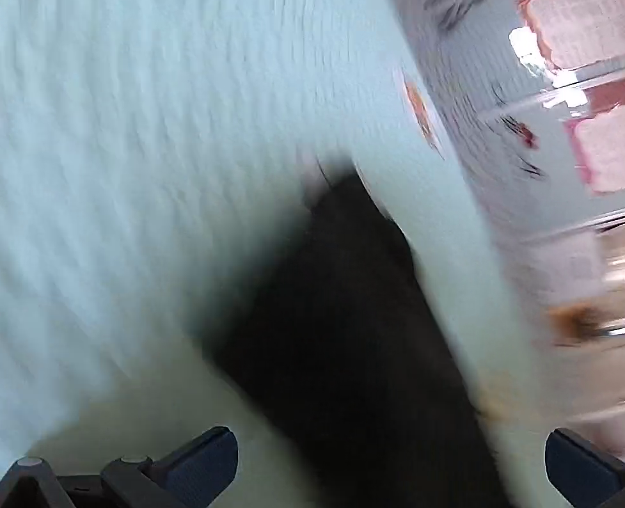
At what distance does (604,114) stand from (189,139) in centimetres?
246.9

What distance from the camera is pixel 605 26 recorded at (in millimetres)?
1869

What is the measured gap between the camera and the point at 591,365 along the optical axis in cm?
298.5

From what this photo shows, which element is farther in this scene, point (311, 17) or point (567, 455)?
point (311, 17)

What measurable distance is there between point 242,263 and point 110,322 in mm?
75

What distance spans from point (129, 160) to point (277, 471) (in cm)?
12.7

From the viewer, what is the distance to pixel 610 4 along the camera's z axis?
71.39 inches

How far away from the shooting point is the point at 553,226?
2337 millimetres

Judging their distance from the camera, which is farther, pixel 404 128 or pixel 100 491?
pixel 404 128

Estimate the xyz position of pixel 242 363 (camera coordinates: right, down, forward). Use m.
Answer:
(-0.027, 0.041, 0.176)

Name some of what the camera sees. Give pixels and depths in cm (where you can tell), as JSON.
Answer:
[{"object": "bedspread", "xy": [86, 185], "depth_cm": 14.4}, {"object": "black garment", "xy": [368, 364]}]

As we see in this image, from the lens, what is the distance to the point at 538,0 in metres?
1.962

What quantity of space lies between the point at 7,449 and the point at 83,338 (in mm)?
40

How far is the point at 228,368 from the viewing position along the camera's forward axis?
0.555 ft

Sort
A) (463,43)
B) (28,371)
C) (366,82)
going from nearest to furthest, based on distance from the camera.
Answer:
1. (28,371)
2. (366,82)
3. (463,43)

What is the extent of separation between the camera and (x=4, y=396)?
97 mm

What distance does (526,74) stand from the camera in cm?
213.0

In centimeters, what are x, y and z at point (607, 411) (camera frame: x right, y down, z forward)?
(181.5, 94.7, 243.1)
